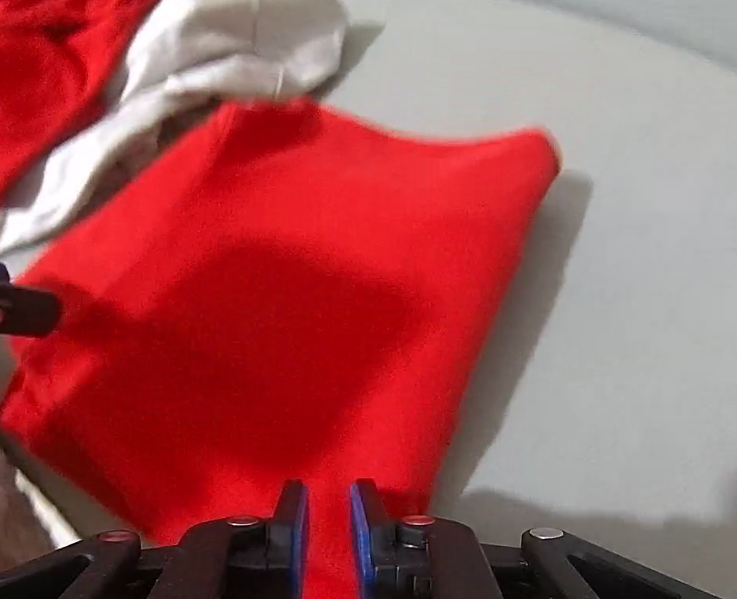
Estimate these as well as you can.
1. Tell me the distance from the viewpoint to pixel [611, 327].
30.0 cm.
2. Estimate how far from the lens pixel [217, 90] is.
36.2 cm.
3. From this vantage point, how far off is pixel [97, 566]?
7.1 cm.
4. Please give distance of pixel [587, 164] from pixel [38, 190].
36.3 cm.
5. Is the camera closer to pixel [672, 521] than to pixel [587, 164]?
Yes.
